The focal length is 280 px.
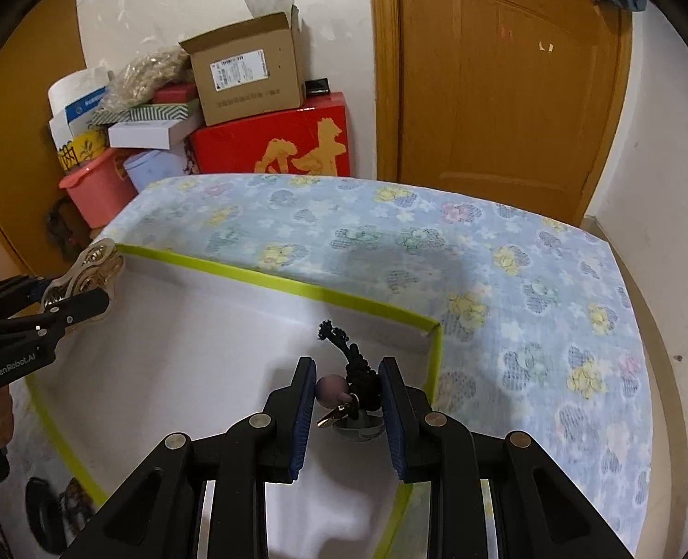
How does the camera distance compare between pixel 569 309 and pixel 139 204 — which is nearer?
pixel 569 309

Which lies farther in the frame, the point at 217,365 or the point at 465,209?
the point at 465,209

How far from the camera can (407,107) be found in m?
0.657

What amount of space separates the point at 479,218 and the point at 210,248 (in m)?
0.225

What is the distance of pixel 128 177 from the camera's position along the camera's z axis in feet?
1.948

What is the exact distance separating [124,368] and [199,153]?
640mm

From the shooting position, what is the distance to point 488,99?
23.88 inches

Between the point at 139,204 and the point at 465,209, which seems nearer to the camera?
the point at 465,209

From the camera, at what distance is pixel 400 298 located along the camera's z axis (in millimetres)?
169

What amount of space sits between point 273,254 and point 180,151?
591 millimetres

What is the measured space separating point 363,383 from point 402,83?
0.771 metres

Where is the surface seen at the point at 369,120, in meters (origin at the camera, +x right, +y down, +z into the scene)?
(0.074, -0.462, 0.727)

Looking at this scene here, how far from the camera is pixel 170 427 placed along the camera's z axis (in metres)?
0.119

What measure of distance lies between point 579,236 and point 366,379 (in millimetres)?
245

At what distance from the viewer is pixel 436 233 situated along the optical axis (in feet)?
0.675

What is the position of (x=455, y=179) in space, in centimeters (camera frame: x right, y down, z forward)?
(35.7, -32.6, 82.1)

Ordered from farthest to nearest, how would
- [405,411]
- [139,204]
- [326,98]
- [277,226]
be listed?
1. [326,98]
2. [139,204]
3. [277,226]
4. [405,411]

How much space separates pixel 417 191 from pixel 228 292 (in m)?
0.182

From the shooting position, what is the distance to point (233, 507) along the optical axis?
0.041m

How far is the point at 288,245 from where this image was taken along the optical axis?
20.7cm

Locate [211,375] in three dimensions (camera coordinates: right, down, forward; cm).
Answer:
(-7.5, 5.3, 14.0)

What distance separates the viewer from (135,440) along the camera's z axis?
111 mm

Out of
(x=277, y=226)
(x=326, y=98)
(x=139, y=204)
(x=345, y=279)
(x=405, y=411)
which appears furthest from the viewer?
(x=326, y=98)
